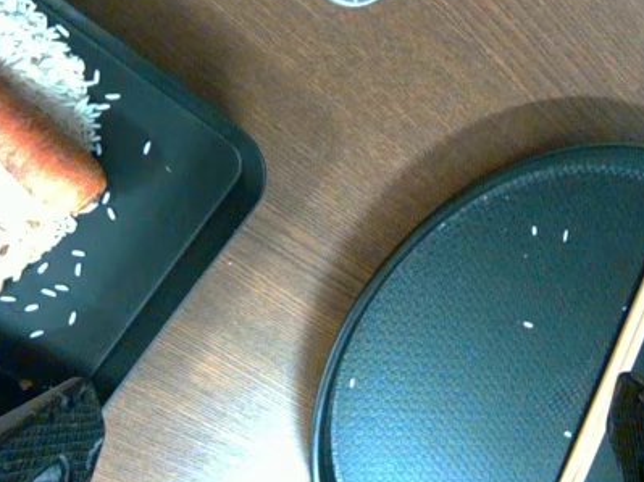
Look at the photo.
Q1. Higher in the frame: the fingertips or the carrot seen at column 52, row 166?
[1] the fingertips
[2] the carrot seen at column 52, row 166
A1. 2

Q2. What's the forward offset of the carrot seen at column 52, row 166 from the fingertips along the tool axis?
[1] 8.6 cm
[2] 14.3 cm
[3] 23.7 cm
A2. 2

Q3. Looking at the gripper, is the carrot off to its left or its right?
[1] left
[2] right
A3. 1

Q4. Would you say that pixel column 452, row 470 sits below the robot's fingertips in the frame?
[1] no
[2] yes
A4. 2

